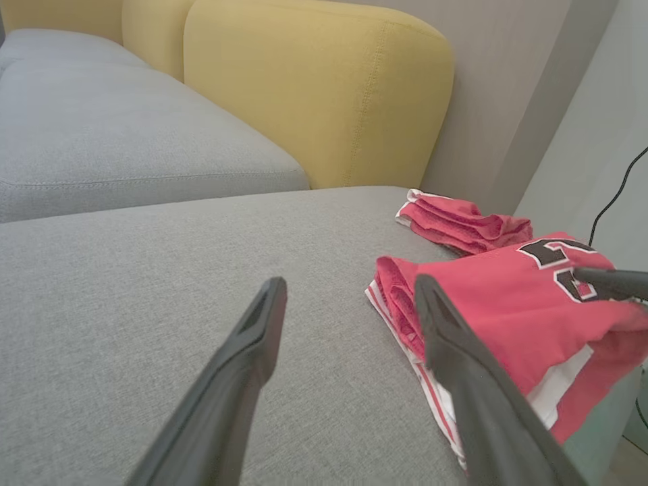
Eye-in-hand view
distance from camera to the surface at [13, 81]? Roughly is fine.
Roughly 0.90 m.
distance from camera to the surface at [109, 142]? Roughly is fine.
Roughly 0.59 m.
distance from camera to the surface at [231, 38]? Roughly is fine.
Roughly 1.07 m.
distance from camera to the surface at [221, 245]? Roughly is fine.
Roughly 0.34 m.
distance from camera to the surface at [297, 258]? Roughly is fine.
Roughly 0.34 m.
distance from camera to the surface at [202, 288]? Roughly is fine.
Roughly 0.28 m.
